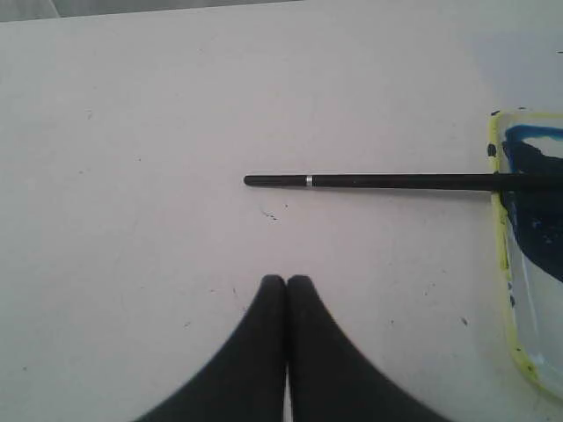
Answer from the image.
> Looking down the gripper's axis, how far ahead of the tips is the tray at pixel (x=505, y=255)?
0.137 m forward.
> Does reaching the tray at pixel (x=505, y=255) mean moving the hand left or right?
From what I can see, right.
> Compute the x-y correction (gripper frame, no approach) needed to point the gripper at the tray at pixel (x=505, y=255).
It's 0.136 m right and 0.059 m down.
